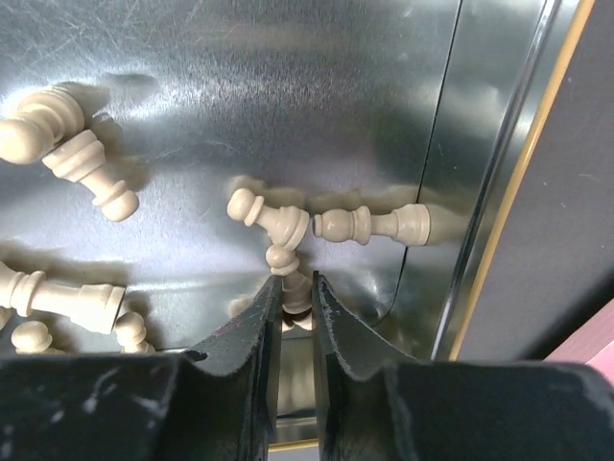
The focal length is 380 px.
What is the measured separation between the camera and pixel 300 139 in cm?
13.0

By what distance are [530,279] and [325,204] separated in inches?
4.82

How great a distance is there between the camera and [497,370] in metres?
0.034

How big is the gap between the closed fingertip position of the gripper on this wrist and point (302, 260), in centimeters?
1.3

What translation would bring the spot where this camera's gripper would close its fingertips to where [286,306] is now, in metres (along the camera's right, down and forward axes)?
(-0.005, 0.009, 0.002)

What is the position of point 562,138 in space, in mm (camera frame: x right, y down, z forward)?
(103, -38, 150)

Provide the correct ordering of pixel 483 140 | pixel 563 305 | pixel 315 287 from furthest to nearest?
pixel 563 305, pixel 315 287, pixel 483 140

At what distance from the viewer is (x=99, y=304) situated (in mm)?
137

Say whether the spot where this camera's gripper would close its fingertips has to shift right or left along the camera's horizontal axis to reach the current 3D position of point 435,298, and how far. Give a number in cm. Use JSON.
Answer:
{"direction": "right", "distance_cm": 5.0}

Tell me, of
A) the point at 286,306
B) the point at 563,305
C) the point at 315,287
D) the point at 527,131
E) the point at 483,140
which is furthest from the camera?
the point at 563,305

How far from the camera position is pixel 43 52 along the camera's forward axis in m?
0.104

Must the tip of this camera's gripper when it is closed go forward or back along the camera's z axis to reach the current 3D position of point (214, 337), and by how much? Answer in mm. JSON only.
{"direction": "back", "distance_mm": 61}

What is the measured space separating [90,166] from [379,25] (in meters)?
0.096

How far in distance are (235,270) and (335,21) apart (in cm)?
9.7

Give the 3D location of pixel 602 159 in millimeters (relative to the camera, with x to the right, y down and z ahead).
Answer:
(125, -31, 158)

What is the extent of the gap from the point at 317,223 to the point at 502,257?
10.1 cm

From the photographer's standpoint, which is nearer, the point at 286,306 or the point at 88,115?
the point at 88,115

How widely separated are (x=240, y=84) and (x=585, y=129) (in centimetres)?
13.6

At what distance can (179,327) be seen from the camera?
167mm

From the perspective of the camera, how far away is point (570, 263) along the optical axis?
18.9 cm

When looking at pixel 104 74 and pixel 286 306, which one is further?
pixel 286 306

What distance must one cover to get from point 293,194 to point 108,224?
2.67 inches

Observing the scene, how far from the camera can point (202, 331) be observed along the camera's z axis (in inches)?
6.72

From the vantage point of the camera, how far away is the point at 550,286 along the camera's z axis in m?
0.197

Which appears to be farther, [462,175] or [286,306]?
[286,306]

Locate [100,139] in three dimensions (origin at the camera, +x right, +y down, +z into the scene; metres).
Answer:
(-0.066, -0.030, 0.119)

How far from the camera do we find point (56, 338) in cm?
15.8
